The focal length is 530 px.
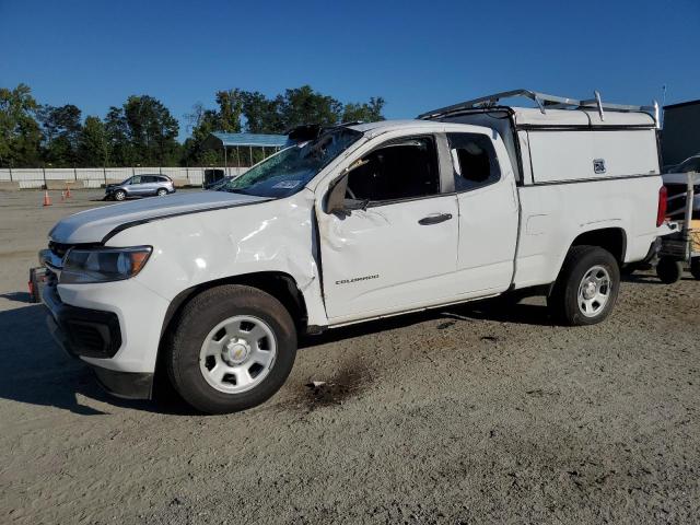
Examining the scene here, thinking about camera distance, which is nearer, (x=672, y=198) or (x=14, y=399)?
(x=14, y=399)

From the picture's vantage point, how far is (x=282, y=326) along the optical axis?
3676 millimetres

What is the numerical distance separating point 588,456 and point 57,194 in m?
48.3

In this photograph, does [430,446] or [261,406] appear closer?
[430,446]

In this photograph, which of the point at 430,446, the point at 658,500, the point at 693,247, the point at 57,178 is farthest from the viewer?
the point at 57,178

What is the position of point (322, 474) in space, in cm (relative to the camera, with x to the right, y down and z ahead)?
(-15, 116, 293)

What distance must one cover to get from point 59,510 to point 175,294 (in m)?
1.28

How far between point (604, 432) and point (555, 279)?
2110 mm

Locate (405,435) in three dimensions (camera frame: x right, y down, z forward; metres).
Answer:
(0.34, 1.07, 3.30)

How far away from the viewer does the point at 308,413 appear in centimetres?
365

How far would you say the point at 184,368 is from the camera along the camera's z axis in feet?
11.1

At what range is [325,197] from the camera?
12.6 feet

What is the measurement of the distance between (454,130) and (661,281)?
479 cm

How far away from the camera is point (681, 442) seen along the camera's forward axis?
10.5 ft

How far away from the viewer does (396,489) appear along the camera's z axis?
2.77 m

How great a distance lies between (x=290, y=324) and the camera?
373 centimetres

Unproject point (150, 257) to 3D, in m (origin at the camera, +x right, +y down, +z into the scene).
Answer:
(-1.21, -0.03, 3.25)

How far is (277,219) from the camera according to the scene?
3668 millimetres

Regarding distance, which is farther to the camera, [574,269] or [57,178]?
[57,178]

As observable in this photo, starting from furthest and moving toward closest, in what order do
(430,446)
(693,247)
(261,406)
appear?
(693,247) > (261,406) > (430,446)

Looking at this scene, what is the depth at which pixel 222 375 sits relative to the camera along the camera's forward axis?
358 centimetres

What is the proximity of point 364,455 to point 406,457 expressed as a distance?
0.24 m

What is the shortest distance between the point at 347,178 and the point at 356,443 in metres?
1.86
